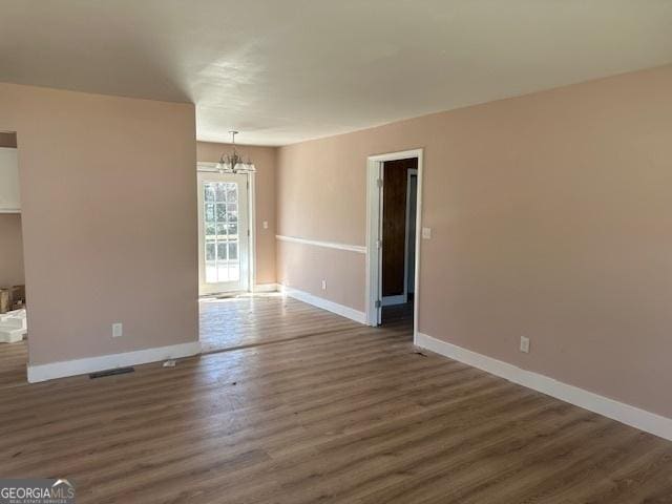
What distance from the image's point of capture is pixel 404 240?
23.2ft

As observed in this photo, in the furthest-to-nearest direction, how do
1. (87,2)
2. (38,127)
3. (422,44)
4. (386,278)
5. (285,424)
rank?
(386,278) → (38,127) → (285,424) → (422,44) → (87,2)

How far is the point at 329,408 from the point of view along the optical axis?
3342 mm

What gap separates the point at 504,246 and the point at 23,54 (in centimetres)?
374

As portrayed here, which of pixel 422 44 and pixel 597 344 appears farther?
pixel 597 344

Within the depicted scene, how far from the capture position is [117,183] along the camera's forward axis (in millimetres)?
3992

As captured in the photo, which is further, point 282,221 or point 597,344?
point 282,221

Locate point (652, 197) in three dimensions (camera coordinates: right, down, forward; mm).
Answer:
(2061, -352, 2982)

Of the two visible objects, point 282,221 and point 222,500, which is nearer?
point 222,500

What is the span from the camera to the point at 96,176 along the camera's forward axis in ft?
12.8

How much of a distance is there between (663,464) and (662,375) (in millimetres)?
587

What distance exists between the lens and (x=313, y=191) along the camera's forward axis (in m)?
6.69

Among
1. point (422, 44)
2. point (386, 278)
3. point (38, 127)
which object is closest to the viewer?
point (422, 44)

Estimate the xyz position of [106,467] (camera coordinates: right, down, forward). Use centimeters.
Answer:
(-128, 121, 256)

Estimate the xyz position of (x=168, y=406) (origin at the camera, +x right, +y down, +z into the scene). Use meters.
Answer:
(-1.22, 1.13, 3.35)

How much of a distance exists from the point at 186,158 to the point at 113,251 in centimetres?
106

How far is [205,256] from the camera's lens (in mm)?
7309

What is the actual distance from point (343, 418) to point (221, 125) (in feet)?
12.2

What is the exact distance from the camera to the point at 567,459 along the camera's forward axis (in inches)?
107

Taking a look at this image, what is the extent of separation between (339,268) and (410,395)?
9.29 feet

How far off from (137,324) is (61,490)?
1.94 metres

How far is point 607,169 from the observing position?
3.20m

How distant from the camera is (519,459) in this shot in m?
2.70
